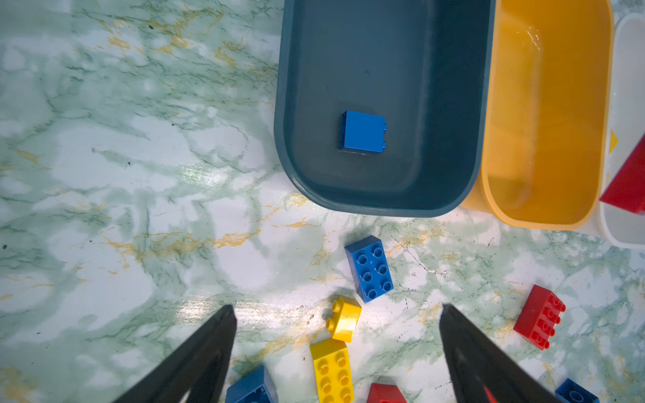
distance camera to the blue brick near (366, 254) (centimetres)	21.1
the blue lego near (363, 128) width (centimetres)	4.1
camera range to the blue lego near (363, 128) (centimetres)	20.9
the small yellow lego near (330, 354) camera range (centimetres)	20.2
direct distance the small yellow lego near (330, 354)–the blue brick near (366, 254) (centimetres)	8.9
